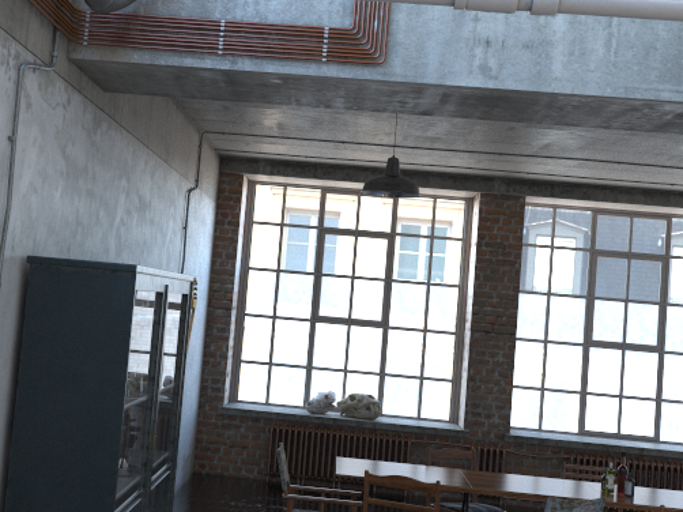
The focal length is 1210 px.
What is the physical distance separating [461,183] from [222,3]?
8.53m

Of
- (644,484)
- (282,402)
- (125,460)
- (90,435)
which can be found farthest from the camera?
(282,402)

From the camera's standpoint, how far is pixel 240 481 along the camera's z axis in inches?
571

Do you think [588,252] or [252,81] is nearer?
[252,81]

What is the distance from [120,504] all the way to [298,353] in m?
9.30

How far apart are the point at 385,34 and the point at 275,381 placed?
9.55 metres

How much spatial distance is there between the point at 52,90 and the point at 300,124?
5.48 meters

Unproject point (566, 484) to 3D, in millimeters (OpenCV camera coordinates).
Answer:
(1829, 1857, 10180)

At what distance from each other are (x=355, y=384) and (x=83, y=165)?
347 inches

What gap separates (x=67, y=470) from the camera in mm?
5984

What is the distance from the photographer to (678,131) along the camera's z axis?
7575mm

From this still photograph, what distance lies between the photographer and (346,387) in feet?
51.3

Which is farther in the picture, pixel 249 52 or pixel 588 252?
pixel 588 252

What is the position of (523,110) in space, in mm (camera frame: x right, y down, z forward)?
(1075, -864, 7249)

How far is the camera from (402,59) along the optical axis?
6.60 meters

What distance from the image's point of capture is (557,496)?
30.9 ft

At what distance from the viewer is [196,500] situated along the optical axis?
12.9 m

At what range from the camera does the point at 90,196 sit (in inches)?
297

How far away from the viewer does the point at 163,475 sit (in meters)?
7.90

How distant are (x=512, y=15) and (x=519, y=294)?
337 inches

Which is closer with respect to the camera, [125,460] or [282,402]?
[125,460]

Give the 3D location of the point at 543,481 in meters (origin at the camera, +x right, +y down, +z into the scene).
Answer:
(1.65, 1.84, 10.21)

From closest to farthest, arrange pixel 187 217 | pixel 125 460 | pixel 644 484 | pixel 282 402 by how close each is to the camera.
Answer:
pixel 125 460, pixel 187 217, pixel 644 484, pixel 282 402
